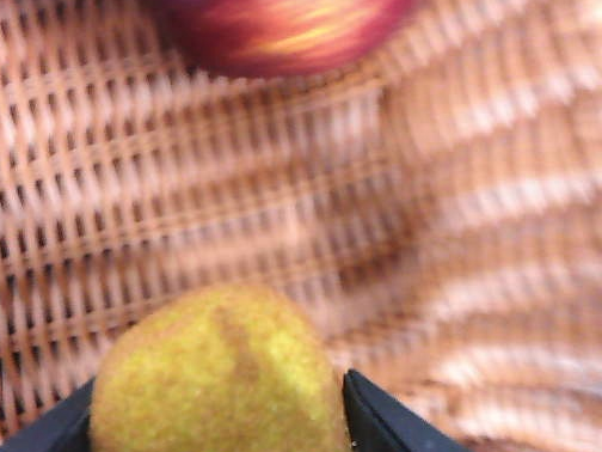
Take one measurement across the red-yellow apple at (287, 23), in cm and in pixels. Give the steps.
Physical span: about 5.5 cm
Edges: (158, 23), (399, 23)
Apparent span = 399 - 158 = 241 px
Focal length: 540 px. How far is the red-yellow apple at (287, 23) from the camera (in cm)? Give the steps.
Depth = focal length * physical span / apparent span = 540 * 5.5 / 241 = 12.3 cm
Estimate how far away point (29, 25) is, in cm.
15.6
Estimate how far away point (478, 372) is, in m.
0.143
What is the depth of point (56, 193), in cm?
15.7
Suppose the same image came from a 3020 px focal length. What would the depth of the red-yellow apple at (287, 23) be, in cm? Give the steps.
Depth = focal length * physical span / apparent span = 3020 * 5.5 / 241 = 68.9 cm
